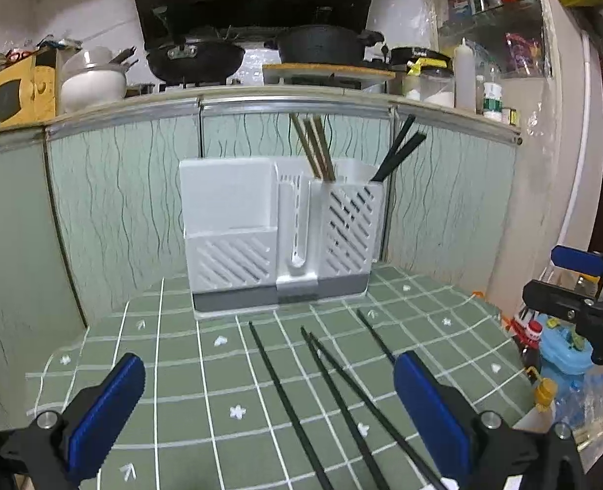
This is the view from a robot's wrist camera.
point (119, 387) / the wooden chopsticks at (315, 147) distance	28 cm
closer one (point (270, 214), the green checked table at (180, 420))	the green checked table at (180, 420)
black chopsticks pixel	(398, 152)
nearer to lens (the white utensil holder at (278, 238) / point (515, 217))	the white utensil holder at (278, 238)
